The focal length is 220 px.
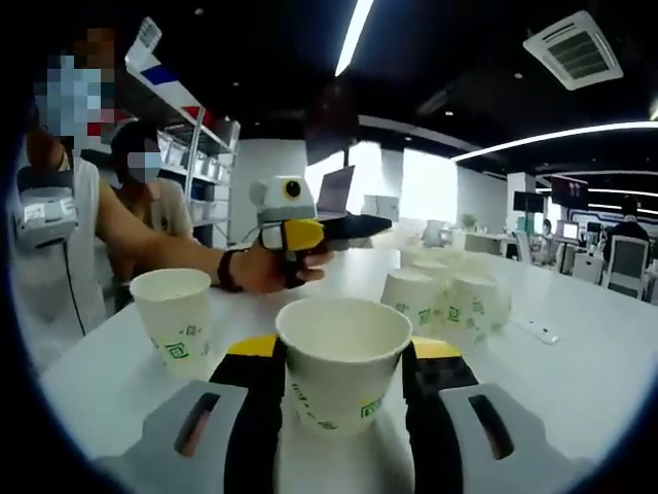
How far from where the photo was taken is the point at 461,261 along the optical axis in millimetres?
307

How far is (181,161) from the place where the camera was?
66.49 inches

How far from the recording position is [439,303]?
0.680 feet

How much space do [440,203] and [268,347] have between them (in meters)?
5.783

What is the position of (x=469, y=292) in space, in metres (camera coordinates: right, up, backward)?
(0.125, -0.053, -0.184)

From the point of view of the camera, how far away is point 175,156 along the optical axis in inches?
60.84

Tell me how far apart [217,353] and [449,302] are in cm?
24.5

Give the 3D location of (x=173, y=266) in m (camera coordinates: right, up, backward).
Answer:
(-0.314, -0.051, -0.315)

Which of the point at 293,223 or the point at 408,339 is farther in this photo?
the point at 293,223

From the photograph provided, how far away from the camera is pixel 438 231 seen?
338.4cm

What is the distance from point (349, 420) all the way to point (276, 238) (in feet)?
0.585

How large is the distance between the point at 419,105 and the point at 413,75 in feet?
2.963

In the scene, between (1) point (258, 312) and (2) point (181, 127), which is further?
(2) point (181, 127)

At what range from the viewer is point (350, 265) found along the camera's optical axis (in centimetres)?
61.1

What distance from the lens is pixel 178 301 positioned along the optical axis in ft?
0.351

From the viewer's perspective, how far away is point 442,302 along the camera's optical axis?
20.8 cm

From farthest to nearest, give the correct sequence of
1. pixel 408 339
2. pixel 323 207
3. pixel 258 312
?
pixel 323 207
pixel 258 312
pixel 408 339

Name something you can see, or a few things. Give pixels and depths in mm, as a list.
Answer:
- lone cup (174, 319): 106 mm
